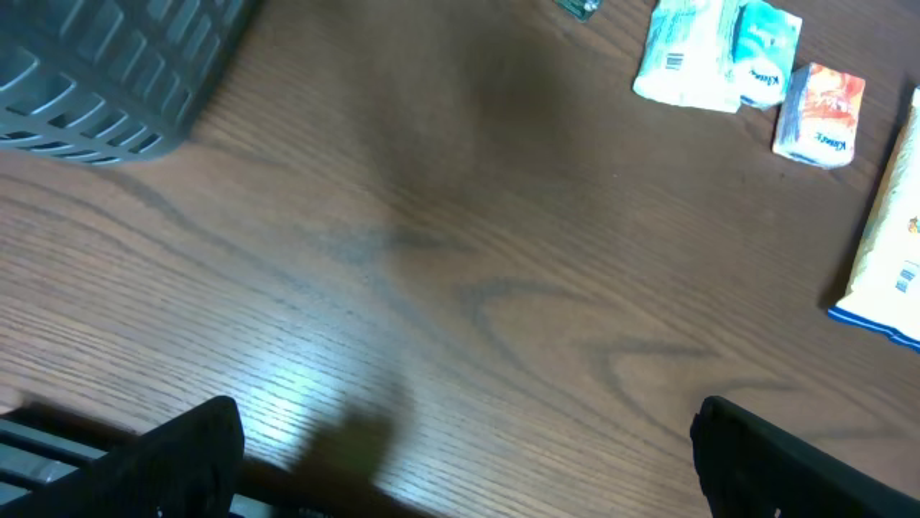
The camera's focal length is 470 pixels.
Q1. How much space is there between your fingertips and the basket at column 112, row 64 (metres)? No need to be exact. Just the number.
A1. 0.21

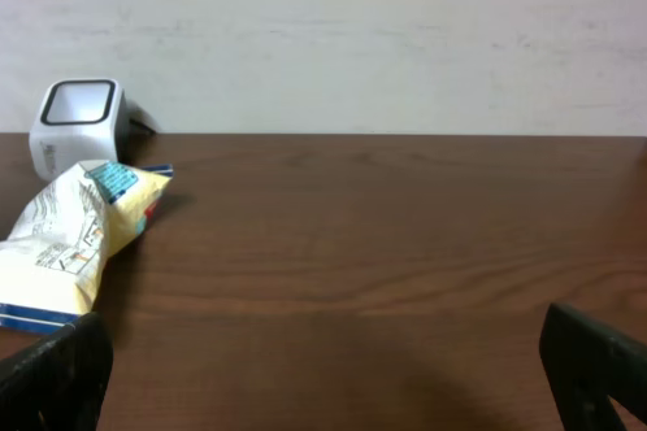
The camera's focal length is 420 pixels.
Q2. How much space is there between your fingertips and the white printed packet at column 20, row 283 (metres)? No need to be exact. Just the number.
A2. 0.26

